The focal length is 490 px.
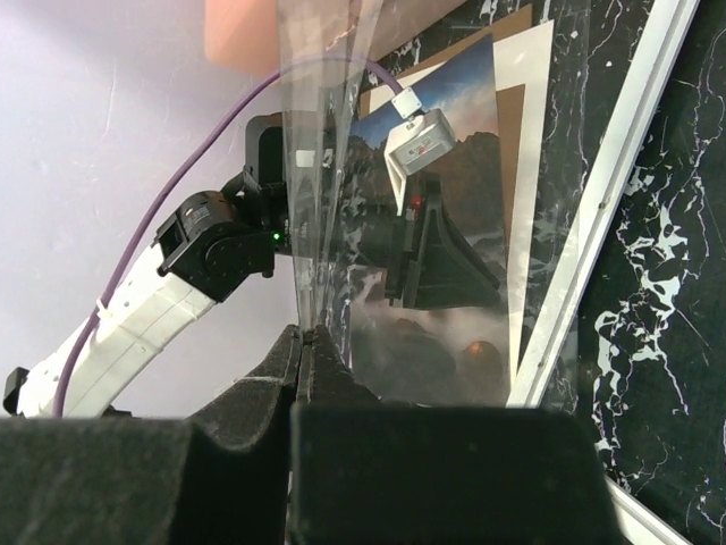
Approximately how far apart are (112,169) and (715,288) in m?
0.738

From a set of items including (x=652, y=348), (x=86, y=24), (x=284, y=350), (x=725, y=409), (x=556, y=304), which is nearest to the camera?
(x=284, y=350)

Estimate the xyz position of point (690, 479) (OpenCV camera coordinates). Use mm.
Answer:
(227, 144, 353)

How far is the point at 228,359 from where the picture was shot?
858mm

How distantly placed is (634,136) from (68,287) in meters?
0.738

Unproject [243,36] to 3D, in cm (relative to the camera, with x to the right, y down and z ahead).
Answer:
(-14.9, -29.3, 60.4)

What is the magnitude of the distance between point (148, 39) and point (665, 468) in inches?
31.89

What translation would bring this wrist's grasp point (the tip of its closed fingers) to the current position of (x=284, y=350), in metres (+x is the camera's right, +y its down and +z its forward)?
(-0.001, -0.001, -0.031)

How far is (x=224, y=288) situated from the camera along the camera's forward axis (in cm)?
38.8

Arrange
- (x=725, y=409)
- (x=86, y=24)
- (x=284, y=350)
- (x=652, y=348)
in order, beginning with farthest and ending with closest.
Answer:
(x=86, y=24)
(x=652, y=348)
(x=725, y=409)
(x=284, y=350)

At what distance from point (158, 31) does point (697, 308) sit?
29.94 inches

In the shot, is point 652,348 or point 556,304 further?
point 556,304

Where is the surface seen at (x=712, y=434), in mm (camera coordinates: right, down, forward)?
(234, 109, 342)

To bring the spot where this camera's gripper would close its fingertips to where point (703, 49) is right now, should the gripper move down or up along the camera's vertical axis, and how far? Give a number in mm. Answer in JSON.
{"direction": "up", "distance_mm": 172}

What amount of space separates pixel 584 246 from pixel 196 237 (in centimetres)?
30.0

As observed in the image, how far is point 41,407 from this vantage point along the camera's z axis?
37.4 centimetres

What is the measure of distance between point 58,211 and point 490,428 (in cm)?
80.5

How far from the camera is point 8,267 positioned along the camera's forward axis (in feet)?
2.195

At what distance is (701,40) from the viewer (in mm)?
354

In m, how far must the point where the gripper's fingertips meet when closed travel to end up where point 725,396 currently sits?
0.325

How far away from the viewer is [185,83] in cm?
75.2

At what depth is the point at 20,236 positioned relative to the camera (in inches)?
26.41

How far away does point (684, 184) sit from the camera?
361mm

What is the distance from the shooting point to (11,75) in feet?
2.093

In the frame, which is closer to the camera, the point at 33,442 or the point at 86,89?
the point at 33,442

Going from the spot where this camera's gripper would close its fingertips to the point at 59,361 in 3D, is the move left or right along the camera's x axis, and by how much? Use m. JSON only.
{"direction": "left", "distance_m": 0.232}

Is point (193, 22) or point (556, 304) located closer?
point (556, 304)
